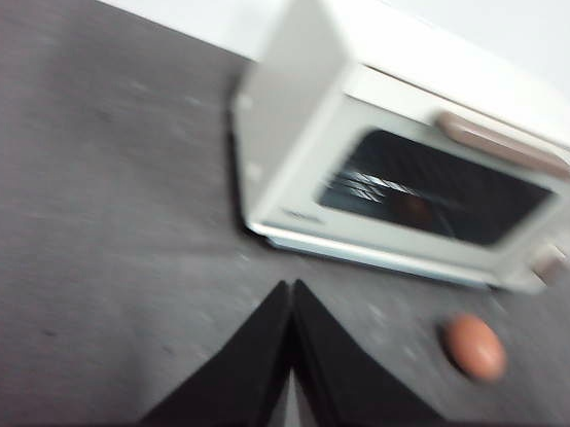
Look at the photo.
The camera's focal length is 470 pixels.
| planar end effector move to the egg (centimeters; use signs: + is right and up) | (16.5, -22.0) |
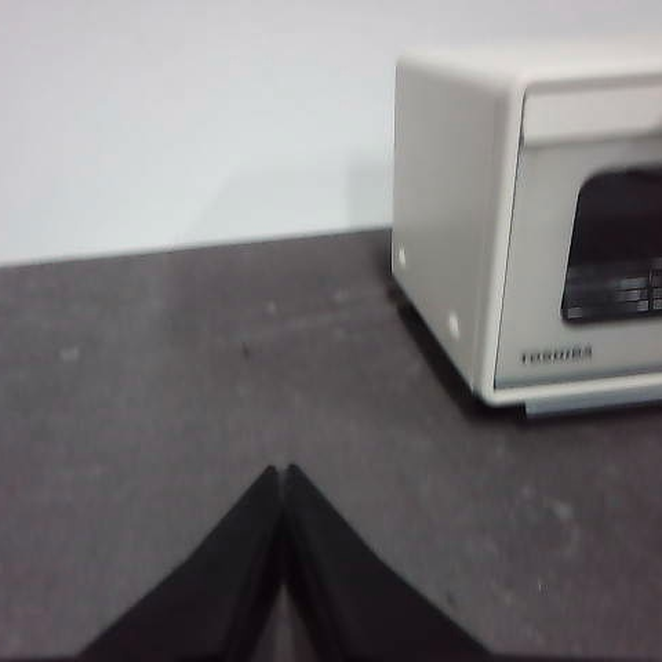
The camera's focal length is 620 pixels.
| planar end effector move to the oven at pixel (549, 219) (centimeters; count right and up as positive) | (13.1, 1.4) |
